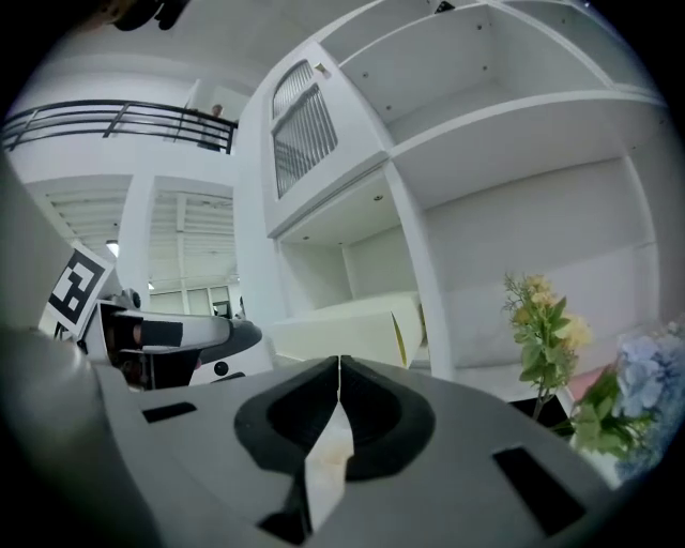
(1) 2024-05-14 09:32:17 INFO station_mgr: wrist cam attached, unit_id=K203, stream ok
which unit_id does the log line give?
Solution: The log line gives unit_id K203.
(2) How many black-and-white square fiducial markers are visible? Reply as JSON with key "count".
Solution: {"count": 1}
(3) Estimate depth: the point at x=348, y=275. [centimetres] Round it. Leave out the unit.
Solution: 50
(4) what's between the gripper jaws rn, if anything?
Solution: a thin whitish strip or sheet
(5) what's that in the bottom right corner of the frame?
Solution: blue flowers with green leaves
